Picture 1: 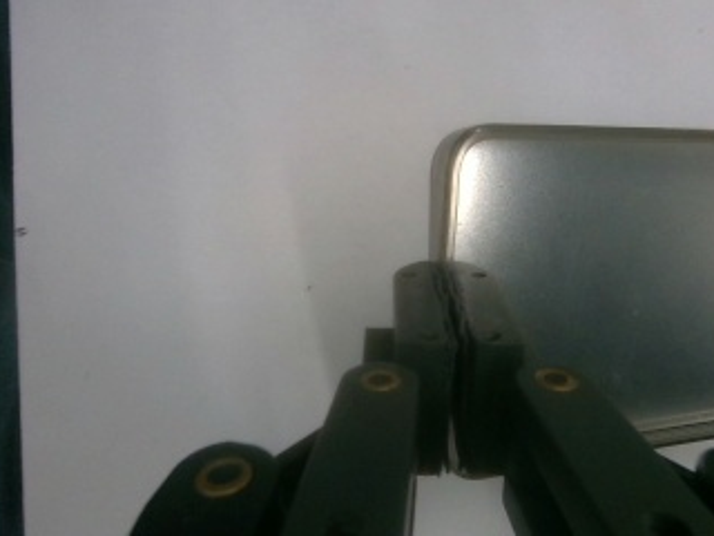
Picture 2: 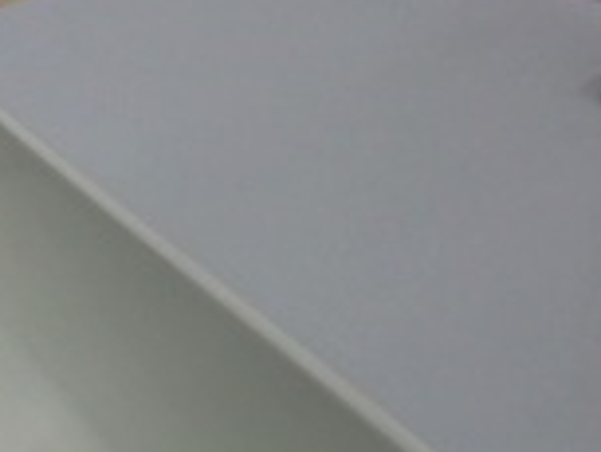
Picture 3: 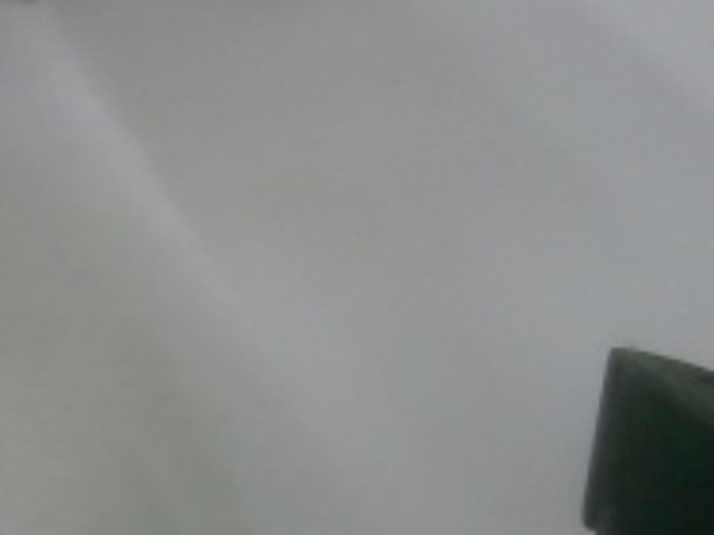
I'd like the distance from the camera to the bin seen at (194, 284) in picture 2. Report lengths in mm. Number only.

141

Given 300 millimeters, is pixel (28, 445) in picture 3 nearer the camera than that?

Yep

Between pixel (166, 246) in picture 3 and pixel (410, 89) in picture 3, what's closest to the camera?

pixel (166, 246) in picture 3

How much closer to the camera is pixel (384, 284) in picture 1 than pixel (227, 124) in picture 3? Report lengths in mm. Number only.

79

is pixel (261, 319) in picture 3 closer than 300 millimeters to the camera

Yep

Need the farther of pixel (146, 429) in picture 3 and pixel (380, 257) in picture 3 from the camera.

pixel (380, 257) in picture 3

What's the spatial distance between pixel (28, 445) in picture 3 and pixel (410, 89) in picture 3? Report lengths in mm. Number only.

165

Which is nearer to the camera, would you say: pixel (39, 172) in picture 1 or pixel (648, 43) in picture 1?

pixel (39, 172) in picture 1

